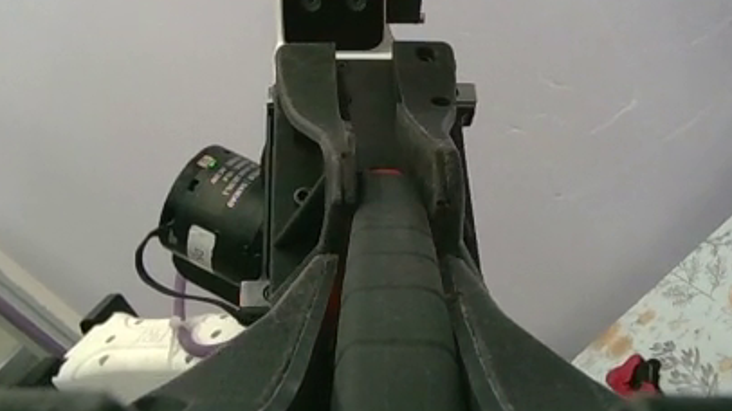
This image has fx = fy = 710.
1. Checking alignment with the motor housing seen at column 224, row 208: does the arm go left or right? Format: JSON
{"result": "left"}
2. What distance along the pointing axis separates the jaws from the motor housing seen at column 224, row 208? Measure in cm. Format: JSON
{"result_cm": 11.0}
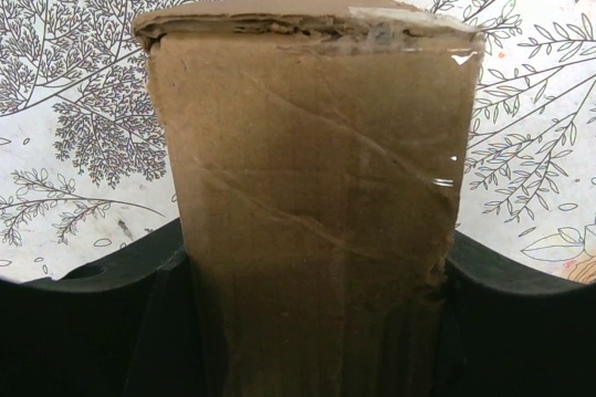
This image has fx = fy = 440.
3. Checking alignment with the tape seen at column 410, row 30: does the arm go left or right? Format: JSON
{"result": "right"}
